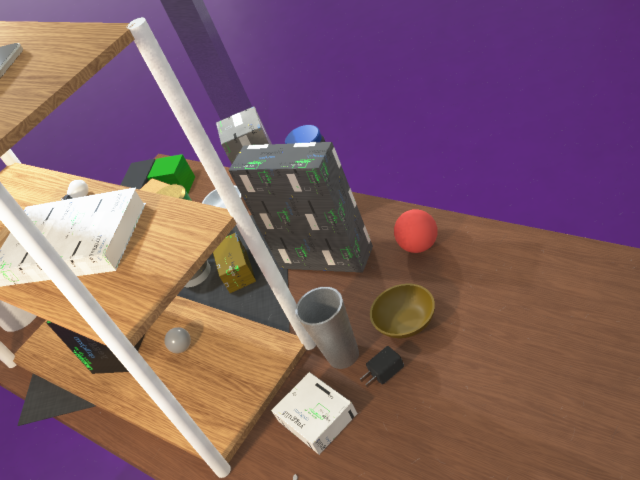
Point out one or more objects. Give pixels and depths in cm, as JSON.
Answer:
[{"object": "block", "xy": [173, 171], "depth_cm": 141.7}]

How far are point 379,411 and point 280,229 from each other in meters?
0.328

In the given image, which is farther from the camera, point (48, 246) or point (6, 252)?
point (6, 252)

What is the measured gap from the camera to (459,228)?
3.748 ft

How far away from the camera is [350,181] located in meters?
2.521

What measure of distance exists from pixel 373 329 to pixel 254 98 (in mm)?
2246

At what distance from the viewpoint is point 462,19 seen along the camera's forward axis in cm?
304.9

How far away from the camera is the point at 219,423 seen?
100.6 cm

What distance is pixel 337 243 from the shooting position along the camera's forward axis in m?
1.106

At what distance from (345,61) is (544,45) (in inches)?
32.67

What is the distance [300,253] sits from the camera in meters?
1.157

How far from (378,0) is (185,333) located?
2676mm

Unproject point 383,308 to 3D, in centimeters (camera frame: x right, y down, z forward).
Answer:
(9.2, 9.9, 105.7)

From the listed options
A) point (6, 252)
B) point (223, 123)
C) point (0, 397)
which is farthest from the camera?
point (0, 397)

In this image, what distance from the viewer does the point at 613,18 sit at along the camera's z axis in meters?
2.701

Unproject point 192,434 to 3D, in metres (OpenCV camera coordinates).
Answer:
(-0.155, 0.237, 0.889)

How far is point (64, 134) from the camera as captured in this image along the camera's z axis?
137.39 inches

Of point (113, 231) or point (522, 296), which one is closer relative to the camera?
point (113, 231)
